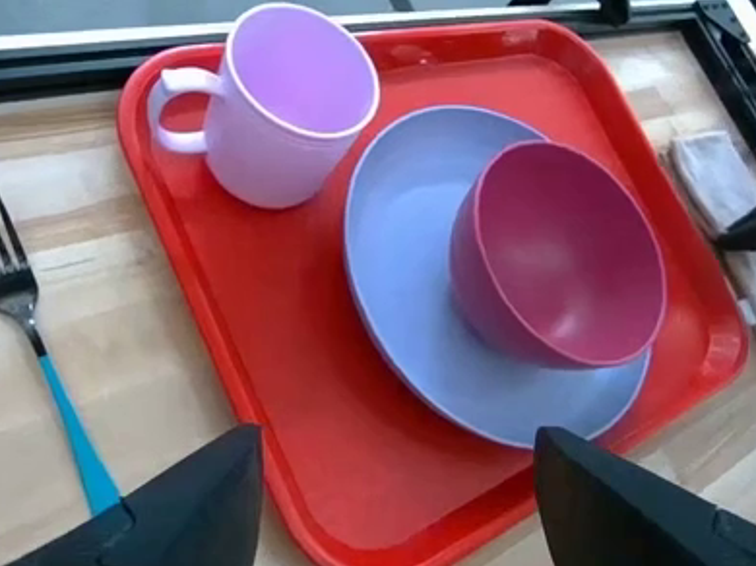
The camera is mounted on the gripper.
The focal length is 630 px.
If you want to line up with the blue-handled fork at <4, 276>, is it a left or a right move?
left
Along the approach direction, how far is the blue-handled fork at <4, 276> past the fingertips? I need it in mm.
222 mm
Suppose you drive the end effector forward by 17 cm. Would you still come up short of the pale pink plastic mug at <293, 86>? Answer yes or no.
yes
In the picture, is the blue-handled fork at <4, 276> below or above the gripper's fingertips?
above
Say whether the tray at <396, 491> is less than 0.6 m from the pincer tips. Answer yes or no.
yes
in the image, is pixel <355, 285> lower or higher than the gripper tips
higher
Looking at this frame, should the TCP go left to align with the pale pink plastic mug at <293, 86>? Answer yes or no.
yes
